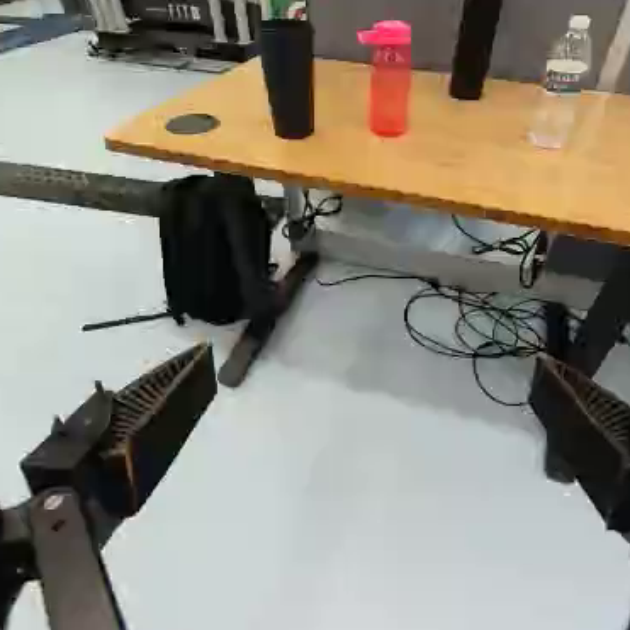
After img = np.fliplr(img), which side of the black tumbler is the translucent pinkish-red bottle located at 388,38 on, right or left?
left
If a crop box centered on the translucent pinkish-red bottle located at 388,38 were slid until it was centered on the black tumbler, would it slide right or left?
left
